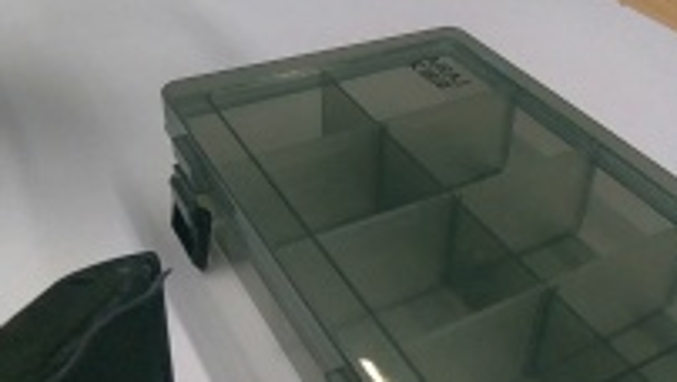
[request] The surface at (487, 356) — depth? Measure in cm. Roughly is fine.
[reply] 18
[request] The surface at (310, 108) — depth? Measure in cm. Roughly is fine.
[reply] 30
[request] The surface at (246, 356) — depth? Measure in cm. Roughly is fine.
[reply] 23
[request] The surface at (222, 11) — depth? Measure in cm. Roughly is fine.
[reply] 45
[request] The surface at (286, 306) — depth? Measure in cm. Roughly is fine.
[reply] 20
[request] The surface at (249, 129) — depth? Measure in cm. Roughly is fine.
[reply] 29
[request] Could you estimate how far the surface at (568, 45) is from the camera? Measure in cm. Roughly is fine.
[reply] 42
